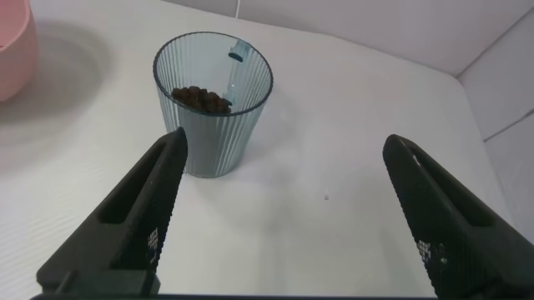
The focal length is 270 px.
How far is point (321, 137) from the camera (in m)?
0.328
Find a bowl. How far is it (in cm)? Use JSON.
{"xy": [19, 67], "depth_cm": 22.2}
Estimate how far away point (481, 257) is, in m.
0.068
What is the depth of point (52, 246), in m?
0.203
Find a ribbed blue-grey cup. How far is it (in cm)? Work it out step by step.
Location: (209, 61)
Edge pixels: (203, 31), (234, 166)
Size in the image = √((234 - 203)² + (166 - 31)²) = 139 px
Physical size ≈ 12.2 cm
Distance = focal length × physical size / size in the image = 270 × 12.2 / 139 = 23.7 cm
